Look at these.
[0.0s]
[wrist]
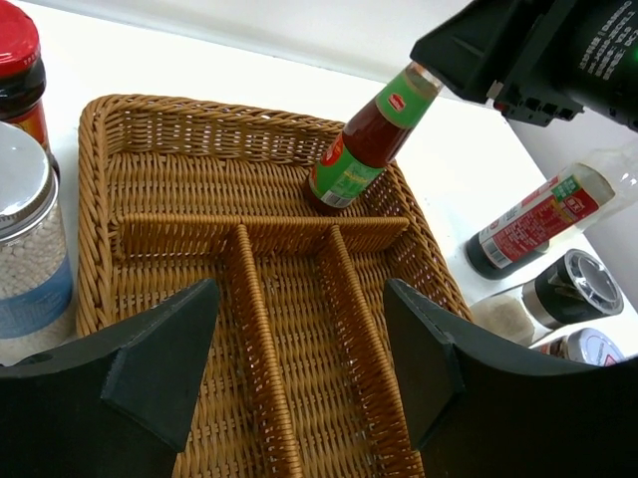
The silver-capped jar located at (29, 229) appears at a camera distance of 6.1 in.
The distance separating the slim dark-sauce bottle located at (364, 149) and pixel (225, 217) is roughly 5.0 in.
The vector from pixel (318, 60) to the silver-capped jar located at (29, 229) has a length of 21.5 in.
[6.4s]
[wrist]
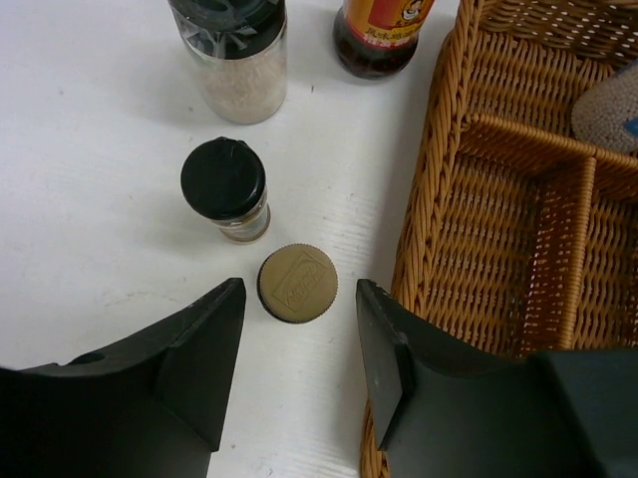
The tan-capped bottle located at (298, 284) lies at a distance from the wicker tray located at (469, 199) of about 8.3 in.
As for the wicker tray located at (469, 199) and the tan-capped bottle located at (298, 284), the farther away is the wicker tray.
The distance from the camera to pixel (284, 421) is 10.8 in.
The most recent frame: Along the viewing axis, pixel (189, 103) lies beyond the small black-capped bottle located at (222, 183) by 4.4 in.
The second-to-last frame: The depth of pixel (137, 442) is 3.3 in.
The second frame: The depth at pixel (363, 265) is 11.5 in.
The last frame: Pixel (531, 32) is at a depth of 12.1 in.
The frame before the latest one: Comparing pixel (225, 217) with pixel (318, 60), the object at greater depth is pixel (318, 60).
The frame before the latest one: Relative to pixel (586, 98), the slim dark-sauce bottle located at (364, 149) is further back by 4.9 in.
